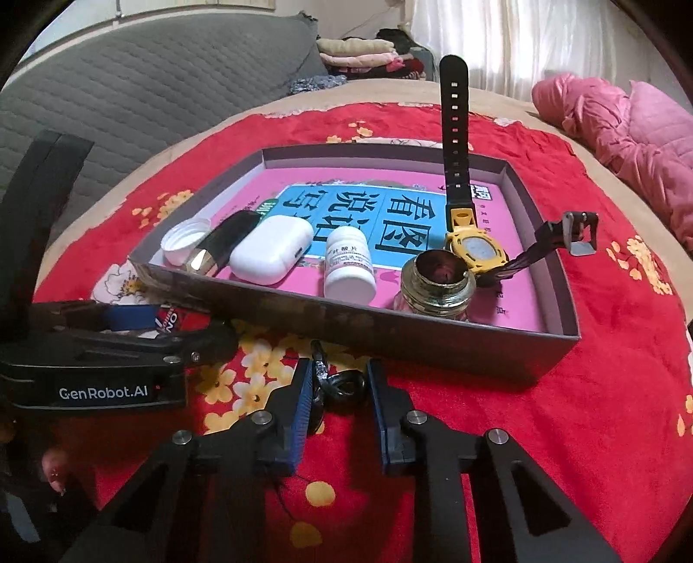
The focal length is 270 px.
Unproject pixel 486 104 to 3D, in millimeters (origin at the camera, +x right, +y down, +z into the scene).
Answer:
(523, -695, 671)

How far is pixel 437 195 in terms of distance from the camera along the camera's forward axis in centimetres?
22.4

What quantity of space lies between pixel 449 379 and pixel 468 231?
95 millimetres

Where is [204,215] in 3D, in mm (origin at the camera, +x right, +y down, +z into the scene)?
(-140, -84, 240)

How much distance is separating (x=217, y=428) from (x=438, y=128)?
507 millimetres

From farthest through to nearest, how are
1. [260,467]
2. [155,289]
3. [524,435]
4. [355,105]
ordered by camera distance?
1. [355,105]
2. [155,289]
3. [524,435]
4. [260,467]

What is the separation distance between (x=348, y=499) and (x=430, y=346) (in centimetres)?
7.7

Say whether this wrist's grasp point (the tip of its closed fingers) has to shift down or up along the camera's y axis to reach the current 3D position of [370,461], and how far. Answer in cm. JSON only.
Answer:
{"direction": "down", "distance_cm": 3.5}

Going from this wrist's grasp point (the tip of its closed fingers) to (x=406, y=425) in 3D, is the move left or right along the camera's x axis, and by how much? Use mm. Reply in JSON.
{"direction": "right", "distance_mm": 19}

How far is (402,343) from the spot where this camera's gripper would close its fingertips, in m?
0.032

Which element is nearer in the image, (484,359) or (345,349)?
(484,359)

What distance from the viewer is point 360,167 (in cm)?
27.8

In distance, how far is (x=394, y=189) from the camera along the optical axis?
23.6cm

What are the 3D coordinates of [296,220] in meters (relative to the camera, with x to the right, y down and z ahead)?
(-0.031, -0.053, 0.178)

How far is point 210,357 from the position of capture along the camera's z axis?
0.123m

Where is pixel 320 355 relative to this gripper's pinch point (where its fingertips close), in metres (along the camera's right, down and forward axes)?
(-0.012, -0.007, 0.002)

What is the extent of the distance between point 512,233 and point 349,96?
0.848m

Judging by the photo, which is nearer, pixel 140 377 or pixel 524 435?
pixel 140 377

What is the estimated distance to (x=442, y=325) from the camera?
9.9 centimetres

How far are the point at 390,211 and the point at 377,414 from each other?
0.170 meters

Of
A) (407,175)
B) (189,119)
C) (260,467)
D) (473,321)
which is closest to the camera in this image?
(260,467)

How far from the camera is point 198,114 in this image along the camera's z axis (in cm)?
66.7

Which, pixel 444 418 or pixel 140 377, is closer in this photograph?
pixel 140 377

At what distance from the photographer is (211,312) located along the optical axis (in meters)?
0.166

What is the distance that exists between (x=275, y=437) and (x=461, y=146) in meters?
0.180

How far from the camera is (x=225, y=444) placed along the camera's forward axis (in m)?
0.062

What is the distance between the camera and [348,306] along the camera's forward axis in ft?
0.361
